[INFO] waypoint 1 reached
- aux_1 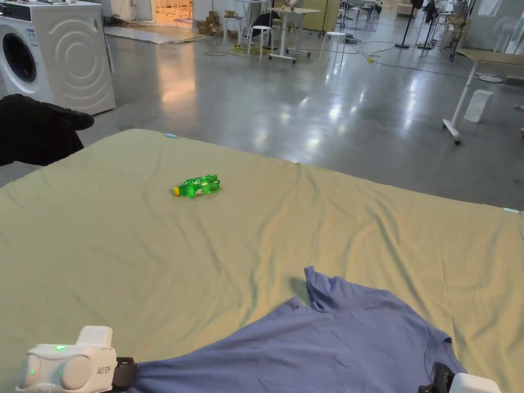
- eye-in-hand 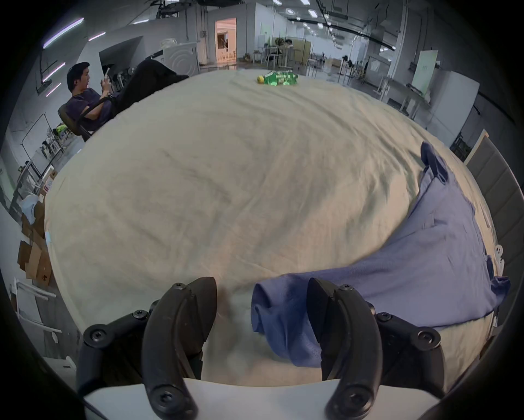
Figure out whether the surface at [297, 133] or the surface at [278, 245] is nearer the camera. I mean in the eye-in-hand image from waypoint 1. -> That would be the surface at [278, 245].
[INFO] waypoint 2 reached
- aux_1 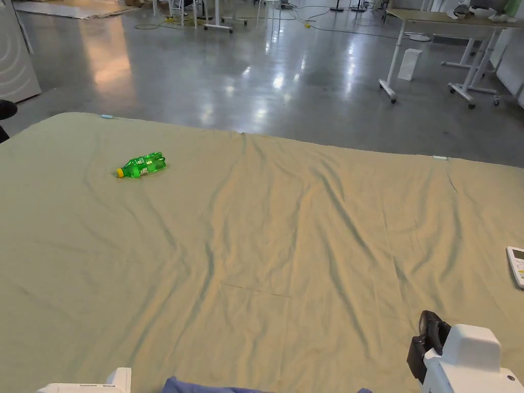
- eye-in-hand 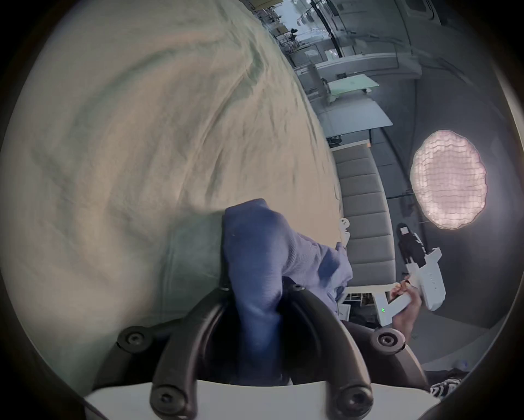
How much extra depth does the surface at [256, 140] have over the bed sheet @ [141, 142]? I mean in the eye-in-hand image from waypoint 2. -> Around 140mm, I think.
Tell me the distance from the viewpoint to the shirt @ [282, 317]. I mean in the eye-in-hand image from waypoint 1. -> I'd say 109mm.
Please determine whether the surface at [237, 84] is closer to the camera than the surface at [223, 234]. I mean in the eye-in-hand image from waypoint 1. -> no
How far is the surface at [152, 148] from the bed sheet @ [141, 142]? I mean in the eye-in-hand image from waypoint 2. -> They're about 11mm apart.
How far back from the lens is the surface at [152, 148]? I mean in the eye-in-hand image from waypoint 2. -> Roughly 101mm.
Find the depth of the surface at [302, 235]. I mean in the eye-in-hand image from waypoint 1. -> It's about 132mm away.
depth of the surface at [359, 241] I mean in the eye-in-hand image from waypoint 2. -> It's 838mm away.
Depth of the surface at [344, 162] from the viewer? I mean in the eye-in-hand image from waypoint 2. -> 1075mm or so.
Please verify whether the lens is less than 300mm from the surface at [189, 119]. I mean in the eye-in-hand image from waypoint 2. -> yes
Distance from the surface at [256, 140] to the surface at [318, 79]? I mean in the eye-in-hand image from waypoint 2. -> Somewhere around 3427mm.
